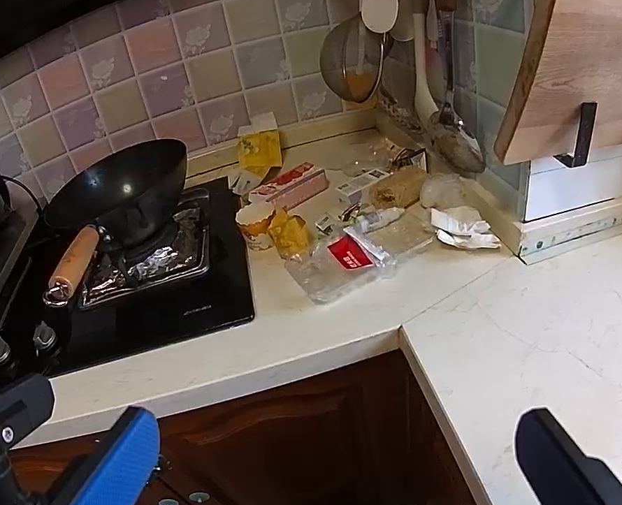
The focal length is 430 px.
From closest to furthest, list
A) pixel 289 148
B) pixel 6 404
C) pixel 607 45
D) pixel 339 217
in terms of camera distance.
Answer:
pixel 6 404 → pixel 607 45 → pixel 339 217 → pixel 289 148

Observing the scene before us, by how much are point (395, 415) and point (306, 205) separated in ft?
1.182

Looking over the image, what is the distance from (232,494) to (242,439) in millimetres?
196

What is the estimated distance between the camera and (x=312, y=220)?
655 millimetres

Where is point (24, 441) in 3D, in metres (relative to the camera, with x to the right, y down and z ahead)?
(-0.390, 0.241, 0.436)

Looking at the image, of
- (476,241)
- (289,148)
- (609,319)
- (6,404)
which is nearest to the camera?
(6,404)

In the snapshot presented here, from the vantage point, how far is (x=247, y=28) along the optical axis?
2.462 ft

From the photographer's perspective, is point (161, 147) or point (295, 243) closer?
point (295, 243)

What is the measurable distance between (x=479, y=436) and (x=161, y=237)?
1.669ft

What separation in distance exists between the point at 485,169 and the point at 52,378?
2.152ft

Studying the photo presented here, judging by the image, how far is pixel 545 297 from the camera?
43.8 cm

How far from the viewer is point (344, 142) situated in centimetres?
87.1

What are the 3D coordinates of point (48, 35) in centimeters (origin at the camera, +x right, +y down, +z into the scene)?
(-52.2, -43.8, 64.8)

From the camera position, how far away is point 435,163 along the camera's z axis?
672 millimetres

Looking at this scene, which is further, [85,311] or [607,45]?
[85,311]

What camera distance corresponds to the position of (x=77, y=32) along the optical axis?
0.666 metres

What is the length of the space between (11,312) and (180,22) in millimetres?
618

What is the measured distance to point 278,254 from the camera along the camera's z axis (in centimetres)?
60.0

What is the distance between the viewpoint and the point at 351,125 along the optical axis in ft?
2.973

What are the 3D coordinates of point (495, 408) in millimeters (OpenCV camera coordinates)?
(169, 142, 346)

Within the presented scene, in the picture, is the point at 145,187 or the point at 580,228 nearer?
the point at 580,228

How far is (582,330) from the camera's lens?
1.281 feet

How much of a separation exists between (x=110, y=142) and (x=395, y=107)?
22.85 inches
